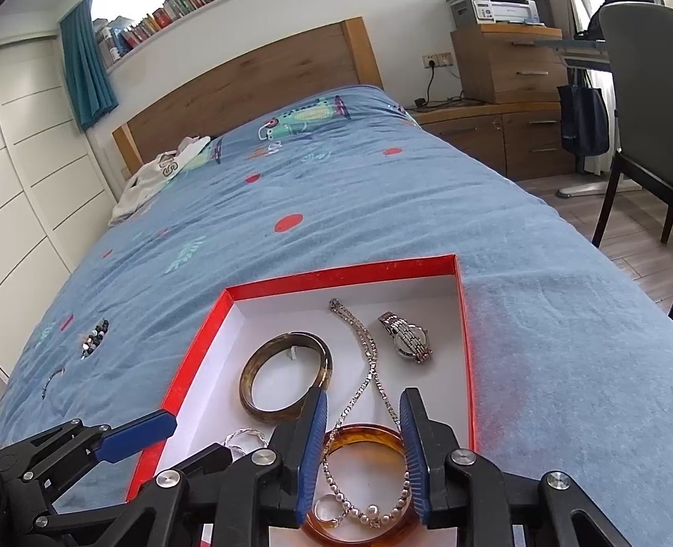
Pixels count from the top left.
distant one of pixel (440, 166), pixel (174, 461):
Pixel (440, 166).
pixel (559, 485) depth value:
0.049 m.
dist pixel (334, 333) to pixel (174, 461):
0.159 m.
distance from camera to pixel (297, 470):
0.069 m.
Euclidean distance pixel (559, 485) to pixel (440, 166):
0.504 m.
